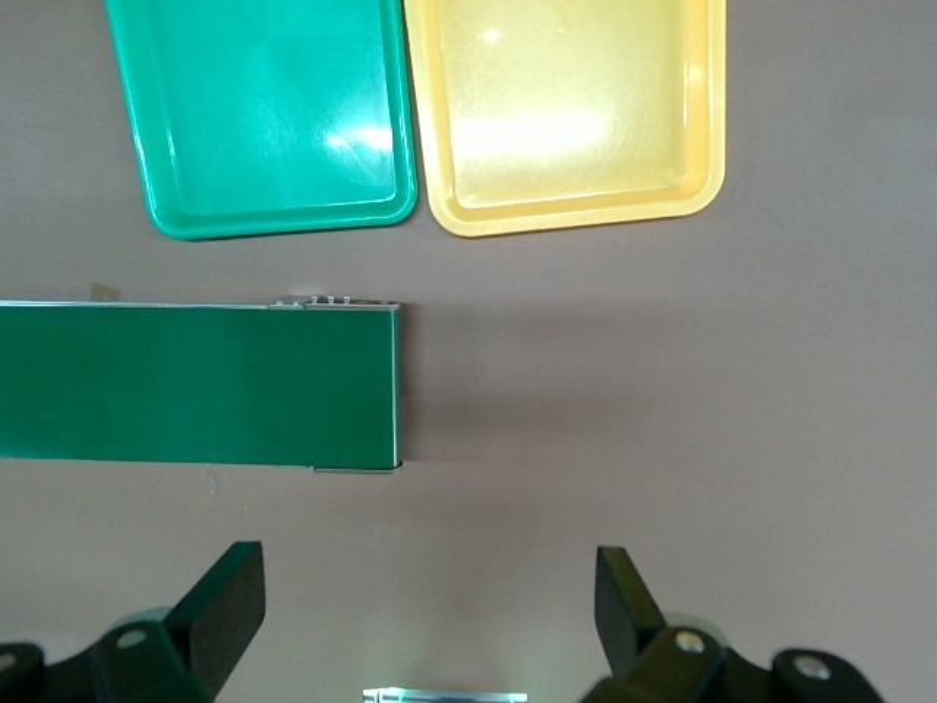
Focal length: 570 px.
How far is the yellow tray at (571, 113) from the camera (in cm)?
50.1
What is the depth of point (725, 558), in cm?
62.0
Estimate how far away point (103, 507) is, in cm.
62.5
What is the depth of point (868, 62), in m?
0.49
